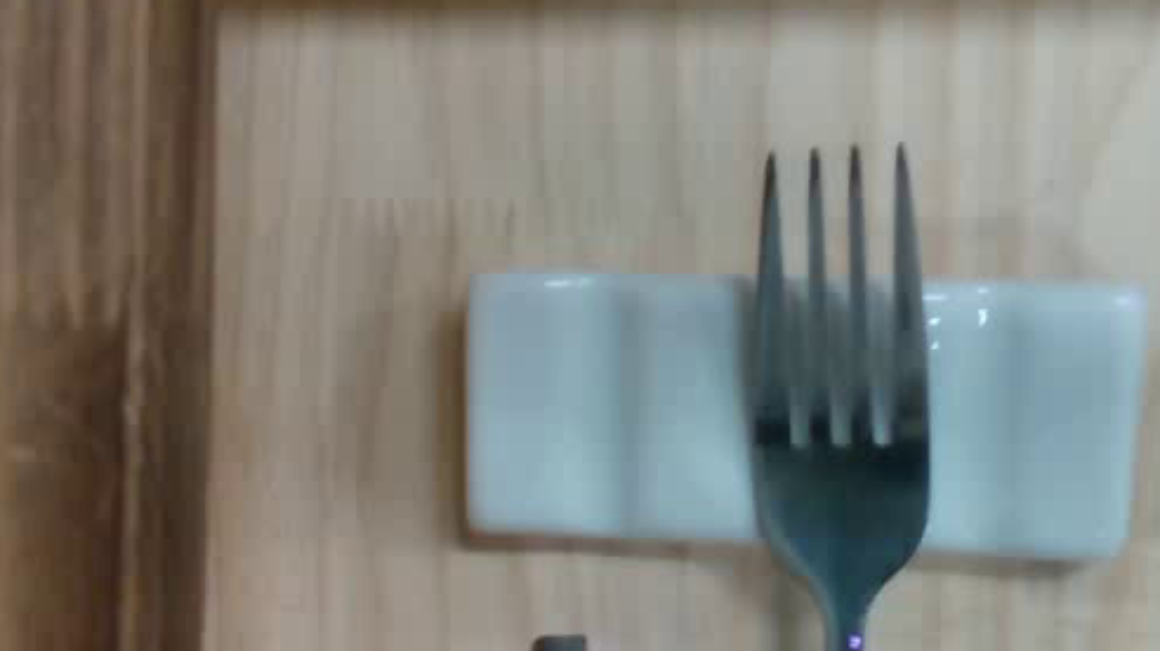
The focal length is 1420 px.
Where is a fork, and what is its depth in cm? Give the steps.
Position in the image: (840, 449)
Edges: (763, 532), (925, 527)
Size in the image = √((925 − 763)² + (532 − 527)²) = 162 px
Real size ≈ 2.6 cm
Distance = focal length × real size ÷ size in the image = 1420 × 2.6 ÷ 162 = 22.8 cm
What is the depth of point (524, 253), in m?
0.26
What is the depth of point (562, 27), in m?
0.26
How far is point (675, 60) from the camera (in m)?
0.25
